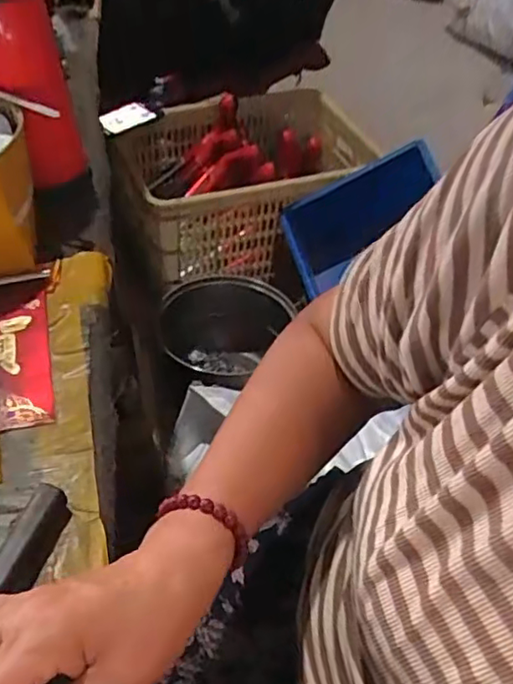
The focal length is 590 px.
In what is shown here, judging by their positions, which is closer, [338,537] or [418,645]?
[418,645]

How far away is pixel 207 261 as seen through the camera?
145.9 centimetres

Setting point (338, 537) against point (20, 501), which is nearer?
point (20, 501)

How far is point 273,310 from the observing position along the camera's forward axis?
136.0 cm

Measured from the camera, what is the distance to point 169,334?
4.283 ft

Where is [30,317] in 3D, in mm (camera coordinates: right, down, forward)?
(-191, -17, 497)

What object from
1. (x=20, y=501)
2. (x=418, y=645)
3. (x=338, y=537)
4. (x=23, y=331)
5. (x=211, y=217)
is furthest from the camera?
(x=211, y=217)

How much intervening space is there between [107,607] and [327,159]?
5.320 ft

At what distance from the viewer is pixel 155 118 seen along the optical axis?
164.2cm

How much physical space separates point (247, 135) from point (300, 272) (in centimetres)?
40.5

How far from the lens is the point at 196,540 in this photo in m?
0.300

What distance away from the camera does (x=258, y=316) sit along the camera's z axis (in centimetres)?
135.5

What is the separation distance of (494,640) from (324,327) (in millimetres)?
234

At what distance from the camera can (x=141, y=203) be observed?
128.9 centimetres

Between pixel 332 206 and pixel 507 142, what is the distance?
1217 mm

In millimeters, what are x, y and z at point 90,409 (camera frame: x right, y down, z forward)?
(-125, 53, 433)

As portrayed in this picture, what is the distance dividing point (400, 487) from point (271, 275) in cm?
128.4

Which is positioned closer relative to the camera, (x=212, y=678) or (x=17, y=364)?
(x=212, y=678)

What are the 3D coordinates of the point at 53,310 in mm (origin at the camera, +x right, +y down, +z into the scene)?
(-175, -23, 508)

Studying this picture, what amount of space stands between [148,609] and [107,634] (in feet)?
0.076

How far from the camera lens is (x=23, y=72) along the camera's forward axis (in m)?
0.652

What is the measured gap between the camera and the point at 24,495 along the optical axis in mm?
371

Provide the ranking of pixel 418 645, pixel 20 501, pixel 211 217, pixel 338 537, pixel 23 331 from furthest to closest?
pixel 211 217, pixel 23 331, pixel 338 537, pixel 20 501, pixel 418 645
